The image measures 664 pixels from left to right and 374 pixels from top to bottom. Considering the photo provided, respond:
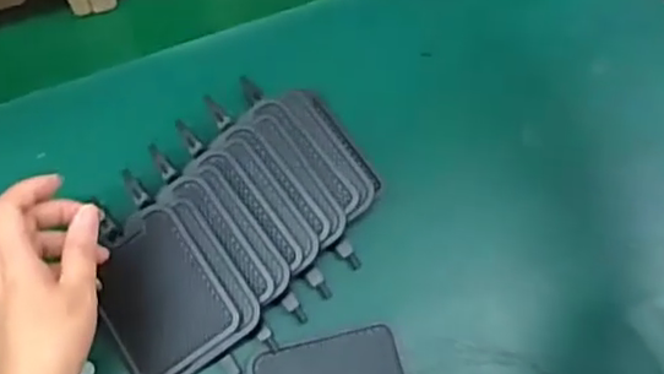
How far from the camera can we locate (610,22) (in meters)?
0.566

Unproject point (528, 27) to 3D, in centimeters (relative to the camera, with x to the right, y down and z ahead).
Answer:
(14.3, -11.6, 58.4)

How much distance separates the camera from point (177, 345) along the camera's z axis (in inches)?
18.49

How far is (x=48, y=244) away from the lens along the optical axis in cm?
45.6

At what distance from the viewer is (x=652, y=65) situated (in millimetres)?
557

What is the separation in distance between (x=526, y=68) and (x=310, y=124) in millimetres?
176

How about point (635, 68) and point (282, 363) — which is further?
point (635, 68)

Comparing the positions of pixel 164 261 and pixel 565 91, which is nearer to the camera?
pixel 164 261

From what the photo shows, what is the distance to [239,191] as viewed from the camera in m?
0.499

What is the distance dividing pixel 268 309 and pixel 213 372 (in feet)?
0.173

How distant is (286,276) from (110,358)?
0.123m

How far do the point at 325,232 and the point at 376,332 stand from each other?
0.073 metres

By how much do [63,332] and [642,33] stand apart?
0.432 metres

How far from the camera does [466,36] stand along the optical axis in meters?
0.589

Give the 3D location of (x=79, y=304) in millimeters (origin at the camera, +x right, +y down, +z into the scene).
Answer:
(-139, 64, 407)

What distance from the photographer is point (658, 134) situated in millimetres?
558

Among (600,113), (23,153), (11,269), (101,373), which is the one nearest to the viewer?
(11,269)

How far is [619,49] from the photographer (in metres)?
0.565

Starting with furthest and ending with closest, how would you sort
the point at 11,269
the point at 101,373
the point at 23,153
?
the point at 23,153 > the point at 101,373 > the point at 11,269

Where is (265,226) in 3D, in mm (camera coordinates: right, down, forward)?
(-43, 25, 491)

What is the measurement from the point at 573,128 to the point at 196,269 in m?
0.297

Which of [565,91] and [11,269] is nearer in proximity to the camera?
[11,269]

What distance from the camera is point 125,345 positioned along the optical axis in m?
0.473
